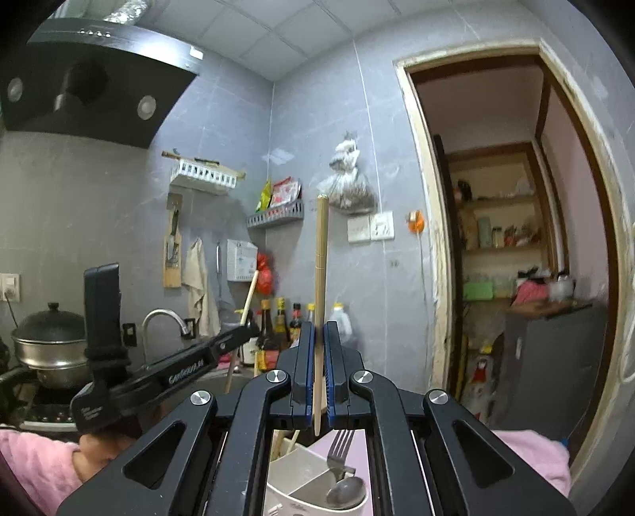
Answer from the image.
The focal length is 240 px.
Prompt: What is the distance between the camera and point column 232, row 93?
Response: approximately 100.6 centimeters

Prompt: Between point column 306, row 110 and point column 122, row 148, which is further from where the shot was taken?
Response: point column 306, row 110

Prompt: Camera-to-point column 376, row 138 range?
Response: approximately 80.6 centimeters

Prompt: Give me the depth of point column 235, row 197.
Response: approximately 102.6 centimeters

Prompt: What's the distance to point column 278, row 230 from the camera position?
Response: approximately 110.3 centimeters

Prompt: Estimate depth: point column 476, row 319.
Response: approximately 161.6 centimeters

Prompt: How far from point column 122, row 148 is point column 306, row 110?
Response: approximately 86.2 centimeters

